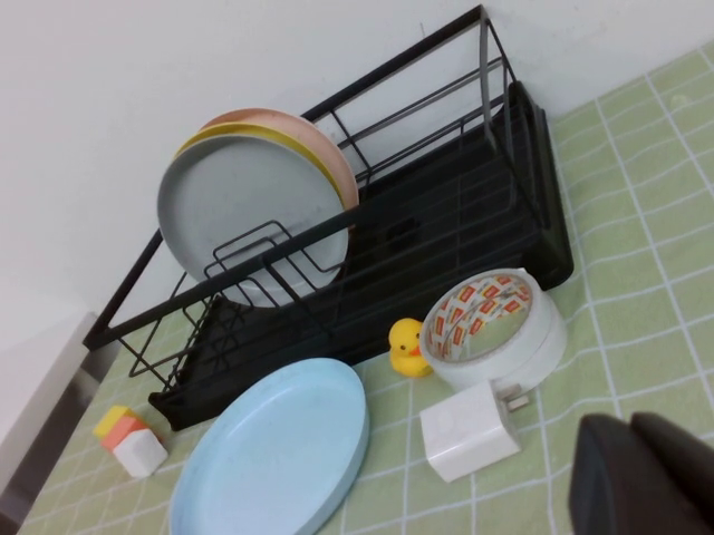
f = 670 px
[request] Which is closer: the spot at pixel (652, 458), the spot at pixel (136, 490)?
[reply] the spot at pixel (652, 458)
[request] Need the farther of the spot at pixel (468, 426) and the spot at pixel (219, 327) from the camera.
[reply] Farther: the spot at pixel (219, 327)
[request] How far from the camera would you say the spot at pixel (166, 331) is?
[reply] Somewhere near 31.9 inches.
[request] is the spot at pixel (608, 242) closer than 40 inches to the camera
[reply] yes
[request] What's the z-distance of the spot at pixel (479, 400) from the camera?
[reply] The depth is 17.0 inches.
